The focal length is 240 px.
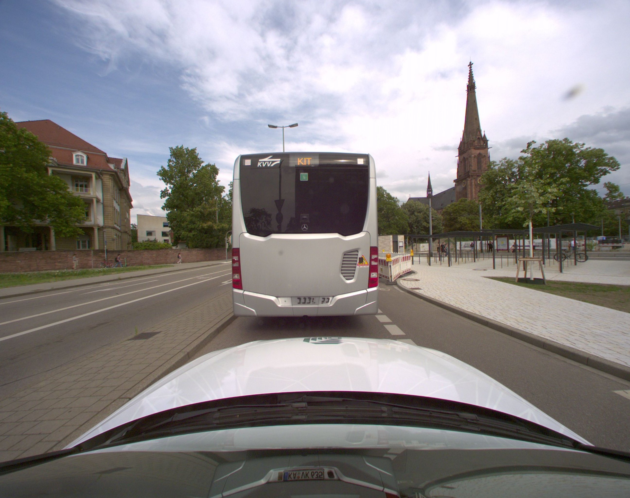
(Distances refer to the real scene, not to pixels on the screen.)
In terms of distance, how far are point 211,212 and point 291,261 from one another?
42465 millimetres

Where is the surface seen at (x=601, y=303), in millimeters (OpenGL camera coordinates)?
(7227, -1406, -6030)

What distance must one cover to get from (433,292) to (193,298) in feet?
25.8

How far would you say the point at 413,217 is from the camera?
73.9 meters

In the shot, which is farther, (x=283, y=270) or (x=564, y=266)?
(x=564, y=266)

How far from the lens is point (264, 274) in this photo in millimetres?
3937

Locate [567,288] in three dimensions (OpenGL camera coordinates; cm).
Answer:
(928, -151, -883)

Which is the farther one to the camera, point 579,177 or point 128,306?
point 579,177

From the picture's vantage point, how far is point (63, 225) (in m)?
27.4

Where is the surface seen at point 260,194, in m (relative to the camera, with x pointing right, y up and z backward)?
(-1.00, 0.89, -4.00)

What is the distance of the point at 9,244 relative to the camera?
31517mm

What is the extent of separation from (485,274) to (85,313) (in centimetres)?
1700

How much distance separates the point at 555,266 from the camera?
15036 mm

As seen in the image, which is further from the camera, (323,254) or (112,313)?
(112,313)

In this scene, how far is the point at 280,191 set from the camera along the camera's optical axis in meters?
3.95

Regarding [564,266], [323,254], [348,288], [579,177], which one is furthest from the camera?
[579,177]

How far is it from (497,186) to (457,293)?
59.6 metres

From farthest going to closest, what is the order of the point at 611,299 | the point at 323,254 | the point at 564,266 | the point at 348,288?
the point at 564,266, the point at 611,299, the point at 323,254, the point at 348,288

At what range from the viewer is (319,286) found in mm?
3922

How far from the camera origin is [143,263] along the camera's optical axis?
32623 mm

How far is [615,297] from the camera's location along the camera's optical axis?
742 cm

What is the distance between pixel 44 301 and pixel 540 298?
57.4 ft

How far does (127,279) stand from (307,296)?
63.5 ft
